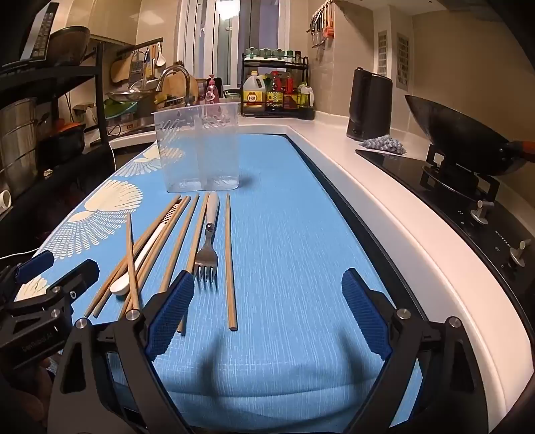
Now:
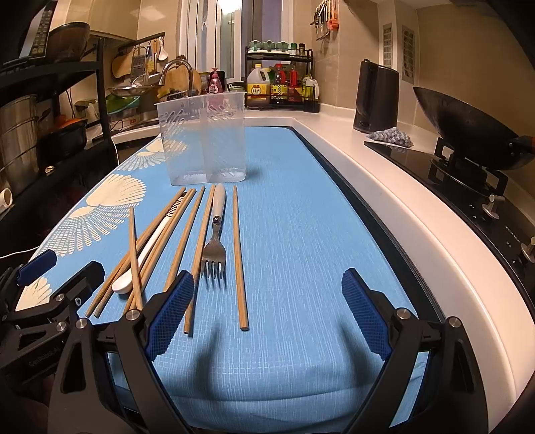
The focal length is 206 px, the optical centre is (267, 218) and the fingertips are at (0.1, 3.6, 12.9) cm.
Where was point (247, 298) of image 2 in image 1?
[237, 301]
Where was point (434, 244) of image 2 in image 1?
[418, 250]
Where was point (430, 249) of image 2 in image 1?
[415, 255]
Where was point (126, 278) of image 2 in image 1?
[124, 281]
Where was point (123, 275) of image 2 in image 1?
[120, 278]
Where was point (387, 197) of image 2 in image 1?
[374, 205]
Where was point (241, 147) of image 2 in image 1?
[235, 155]
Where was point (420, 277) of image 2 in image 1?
[405, 282]
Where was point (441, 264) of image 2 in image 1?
[425, 269]
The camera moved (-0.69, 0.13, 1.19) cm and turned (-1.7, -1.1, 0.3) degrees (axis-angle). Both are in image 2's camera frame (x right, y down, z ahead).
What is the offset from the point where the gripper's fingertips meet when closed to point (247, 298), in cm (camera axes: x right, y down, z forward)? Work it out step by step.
In image 1: (237, 301)
Lens distortion: small
Without the rotation = (237, 301) rotated by (1.7, 1.1, -0.3) degrees = (242, 294)
Shift in x = 242 − 247 = -5 px, too small to triangulate
Depth by eye ≈ 16.5 cm
Right of the camera ≈ -1.7 cm
Down from the camera ≈ 6.8 cm
From the fingertips = (right, down, depth) − fingertips = (-1.7, 6.8, 16.5) − (0.1, 3.6, 12.9) = (-1.8, 3.2, 3.6) cm
Between the fingers? no
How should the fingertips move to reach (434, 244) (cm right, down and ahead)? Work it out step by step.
In image 1: (418, 250)
Lens distortion: too large to triangulate
Depth by eye ≈ 14.0 cm
Right of the camera ≈ 15.3 cm
Down from the camera ≈ 2.3 cm
From the fingertips = (right, down, depth) − fingertips = (15.3, 2.3, 14.0) − (0.1, 3.6, 12.9) = (15.2, -1.3, 1.1) cm
Between the fingers? no
